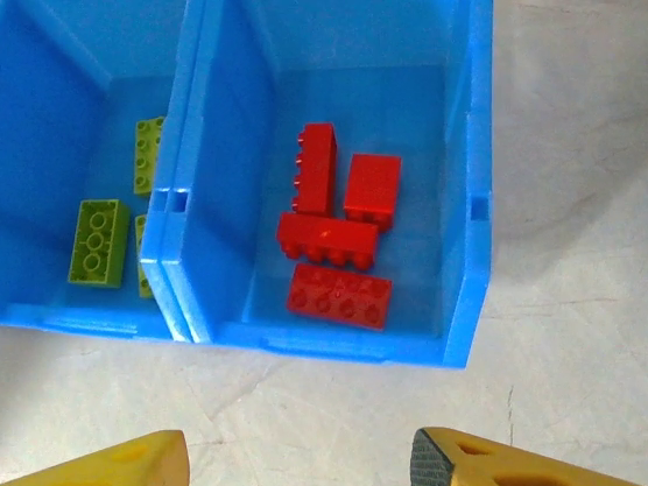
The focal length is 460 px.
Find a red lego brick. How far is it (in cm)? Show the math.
Position in the image: (340, 296)
Edges: (290, 286), (387, 305)
Size in pixels = √((387 − 290)² + (305 − 286)²) = 99 px
Physical size ≈ 6.3 cm
Distance = focal length × physical size ÷ size in pixels = 460 × 6.3 ÷ 99 = 29.3 cm
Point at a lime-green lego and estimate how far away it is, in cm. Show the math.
Position in the image: (100, 244)
Edges: (94, 285), (105, 200)
Size in pixels = √((105 − 94)² + (285 − 200)²) = 86 px
Physical size ≈ 6.5 cm
Distance = focal length × physical size ÷ size in pixels = 460 × 6.5 ÷ 86 = 34.8 cm
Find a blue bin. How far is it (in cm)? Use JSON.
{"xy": [395, 70], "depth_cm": 34.0}
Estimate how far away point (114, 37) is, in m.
0.345
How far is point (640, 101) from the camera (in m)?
0.305
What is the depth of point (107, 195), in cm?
36.7
